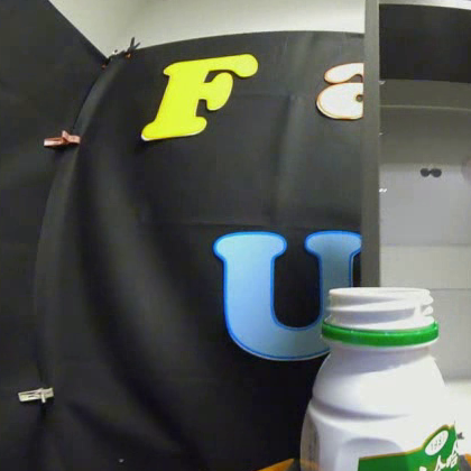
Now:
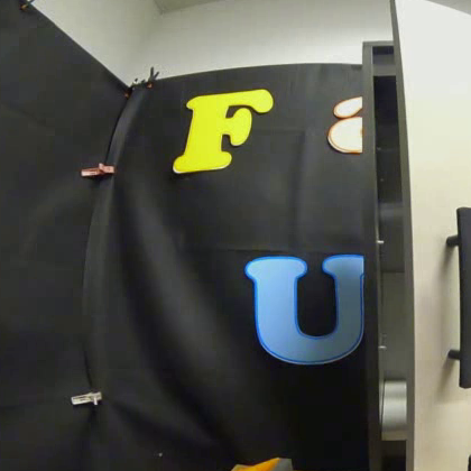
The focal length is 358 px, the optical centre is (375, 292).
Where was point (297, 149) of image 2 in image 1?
[281, 115]
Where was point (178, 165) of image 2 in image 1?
[148, 132]
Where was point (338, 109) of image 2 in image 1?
[329, 74]
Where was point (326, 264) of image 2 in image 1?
[310, 241]
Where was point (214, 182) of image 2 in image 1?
[186, 150]
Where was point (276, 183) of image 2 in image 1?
[255, 151]
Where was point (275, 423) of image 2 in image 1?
[243, 427]
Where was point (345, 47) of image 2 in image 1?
[340, 17]
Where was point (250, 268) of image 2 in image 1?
[220, 245]
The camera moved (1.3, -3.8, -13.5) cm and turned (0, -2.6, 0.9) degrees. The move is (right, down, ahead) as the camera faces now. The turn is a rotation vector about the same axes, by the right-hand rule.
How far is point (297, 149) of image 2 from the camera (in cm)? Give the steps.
In image 1: (281, 115)
Lens distortion: too large to triangulate
Estimated depth ~ 87.3 cm
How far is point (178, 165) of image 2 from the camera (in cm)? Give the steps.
In image 1: (148, 132)
Lens distortion: too large to triangulate
Estimated depth ~ 83.8 cm
